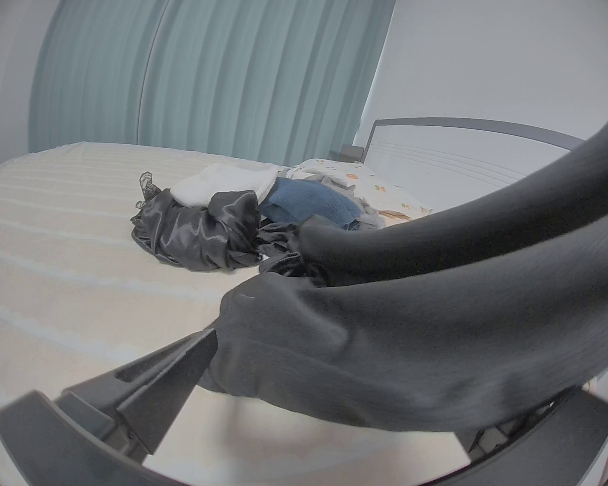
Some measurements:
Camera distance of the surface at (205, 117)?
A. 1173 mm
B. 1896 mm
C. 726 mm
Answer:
A
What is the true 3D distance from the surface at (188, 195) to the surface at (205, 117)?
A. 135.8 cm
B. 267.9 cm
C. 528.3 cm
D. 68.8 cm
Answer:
A
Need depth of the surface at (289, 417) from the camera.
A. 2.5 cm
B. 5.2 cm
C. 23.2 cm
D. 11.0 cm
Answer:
D
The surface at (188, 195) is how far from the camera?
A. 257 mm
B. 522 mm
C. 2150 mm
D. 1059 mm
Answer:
A
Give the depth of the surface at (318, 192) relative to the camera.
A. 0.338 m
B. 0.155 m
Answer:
A
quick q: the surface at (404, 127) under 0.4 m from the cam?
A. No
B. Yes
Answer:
A
